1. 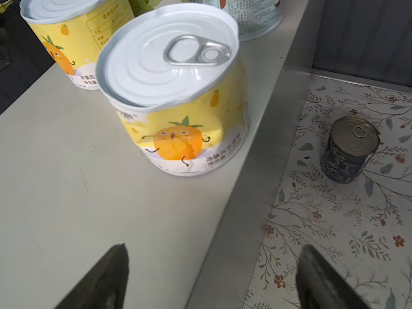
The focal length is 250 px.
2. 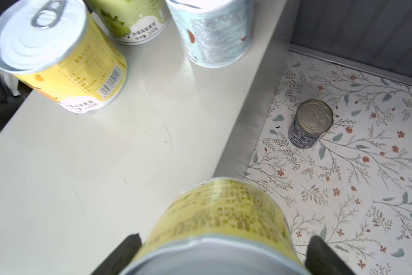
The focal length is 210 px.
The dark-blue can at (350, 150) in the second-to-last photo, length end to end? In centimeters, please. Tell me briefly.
Best guess, 12.1 cm.
